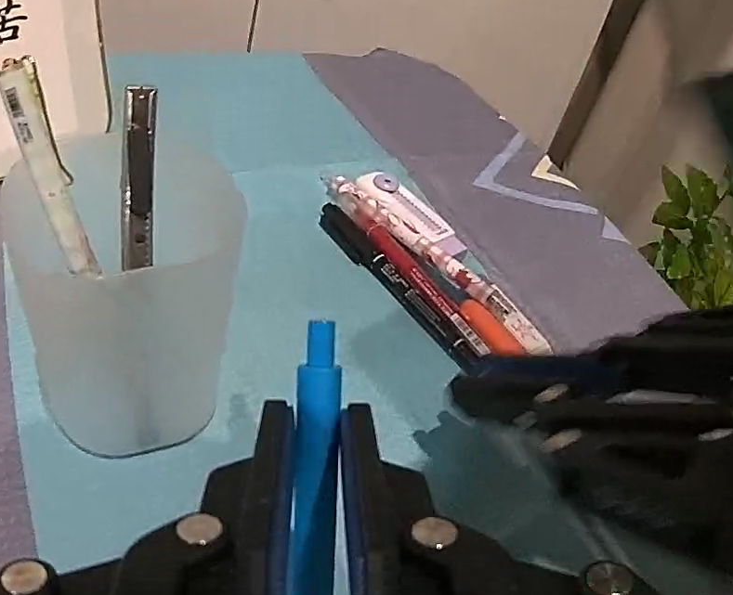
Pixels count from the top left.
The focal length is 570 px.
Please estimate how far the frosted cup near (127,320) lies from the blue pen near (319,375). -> ~56 mm
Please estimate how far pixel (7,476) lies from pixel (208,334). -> ~96 mm
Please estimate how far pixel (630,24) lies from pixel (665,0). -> ~79 mm
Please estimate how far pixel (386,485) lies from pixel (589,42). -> ~885 mm
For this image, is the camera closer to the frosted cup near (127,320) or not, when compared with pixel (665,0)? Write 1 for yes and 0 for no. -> 1
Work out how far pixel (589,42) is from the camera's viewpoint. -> ~784 mm
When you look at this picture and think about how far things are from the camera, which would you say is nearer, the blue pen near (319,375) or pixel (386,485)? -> pixel (386,485)
